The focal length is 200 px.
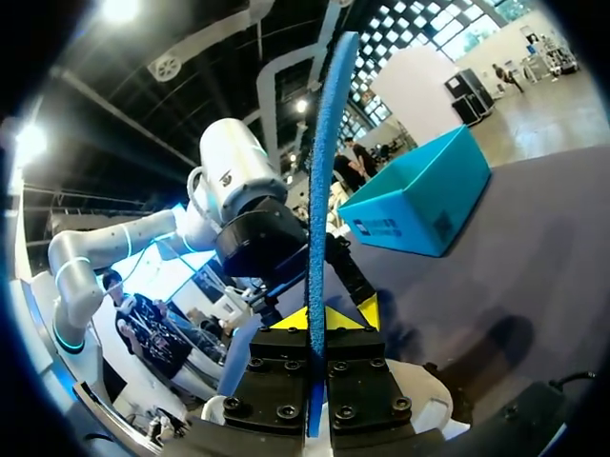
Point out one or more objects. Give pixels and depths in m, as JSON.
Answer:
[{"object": "black insole", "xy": [324, 171], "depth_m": 0.071}]

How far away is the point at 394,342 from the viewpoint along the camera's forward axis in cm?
23.9

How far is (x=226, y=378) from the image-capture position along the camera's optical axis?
1.444 ft

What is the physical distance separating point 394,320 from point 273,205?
0.804 ft

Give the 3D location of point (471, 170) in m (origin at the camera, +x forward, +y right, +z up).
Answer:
(0.325, 0.329, 0.137)

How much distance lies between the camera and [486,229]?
256 millimetres

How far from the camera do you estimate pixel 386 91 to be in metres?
4.575

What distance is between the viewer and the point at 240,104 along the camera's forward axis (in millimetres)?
4704

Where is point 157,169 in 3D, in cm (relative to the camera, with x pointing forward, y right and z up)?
(418.7, -463.6, 185.8)

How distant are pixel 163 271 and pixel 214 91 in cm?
485.6

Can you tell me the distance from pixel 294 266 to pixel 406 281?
0.228m

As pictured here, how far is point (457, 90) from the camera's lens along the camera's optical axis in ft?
10.433

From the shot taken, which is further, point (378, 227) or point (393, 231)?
point (378, 227)

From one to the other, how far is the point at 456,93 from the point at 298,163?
19.947 ft

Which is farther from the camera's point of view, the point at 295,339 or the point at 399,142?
the point at 399,142

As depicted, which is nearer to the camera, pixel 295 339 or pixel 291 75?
pixel 295 339

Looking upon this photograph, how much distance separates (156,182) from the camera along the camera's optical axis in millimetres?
4451

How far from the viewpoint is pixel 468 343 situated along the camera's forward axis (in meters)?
0.150
